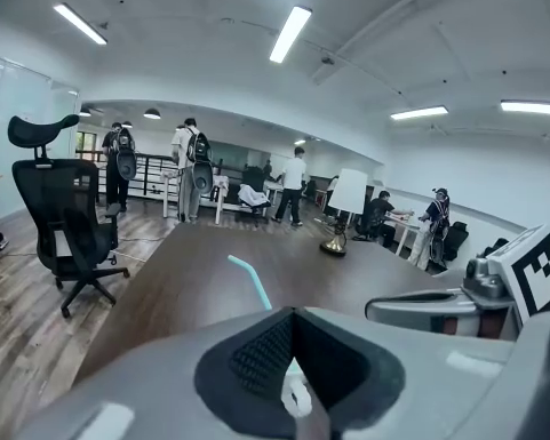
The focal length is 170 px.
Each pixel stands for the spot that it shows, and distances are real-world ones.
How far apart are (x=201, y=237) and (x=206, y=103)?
11.473ft

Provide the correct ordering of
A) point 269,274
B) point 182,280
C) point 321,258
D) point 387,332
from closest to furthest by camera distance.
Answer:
1. point 387,332
2. point 182,280
3. point 269,274
4. point 321,258

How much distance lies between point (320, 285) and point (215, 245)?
38.6 cm

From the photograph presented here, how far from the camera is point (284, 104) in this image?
3218 mm

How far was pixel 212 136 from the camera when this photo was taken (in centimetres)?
422.0

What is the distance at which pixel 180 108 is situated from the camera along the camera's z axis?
12.286 feet

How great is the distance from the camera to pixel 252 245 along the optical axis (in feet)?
2.196

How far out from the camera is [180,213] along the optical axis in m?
2.259

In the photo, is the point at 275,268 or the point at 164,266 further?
the point at 275,268

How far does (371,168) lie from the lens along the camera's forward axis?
479.3 centimetres

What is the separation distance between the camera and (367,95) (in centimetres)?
298.4

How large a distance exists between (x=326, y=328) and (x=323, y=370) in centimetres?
2.4

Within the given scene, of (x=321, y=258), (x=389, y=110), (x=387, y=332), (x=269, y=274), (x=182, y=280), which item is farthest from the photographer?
(x=389, y=110)

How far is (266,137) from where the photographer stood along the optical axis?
4462mm

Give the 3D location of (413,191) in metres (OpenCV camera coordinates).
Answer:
(3.275, -0.697, 3.348)

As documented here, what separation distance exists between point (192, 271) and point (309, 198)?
503.1 cm

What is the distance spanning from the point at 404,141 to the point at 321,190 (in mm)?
2698

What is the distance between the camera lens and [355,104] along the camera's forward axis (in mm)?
3421

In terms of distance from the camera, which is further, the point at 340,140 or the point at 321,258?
the point at 340,140

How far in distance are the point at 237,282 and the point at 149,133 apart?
531.7 centimetres

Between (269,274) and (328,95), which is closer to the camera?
(269,274)

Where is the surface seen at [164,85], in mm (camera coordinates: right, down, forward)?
(-2278, -2691, 2658)

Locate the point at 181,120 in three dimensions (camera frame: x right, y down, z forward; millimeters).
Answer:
(-2484, -2584, 3907)
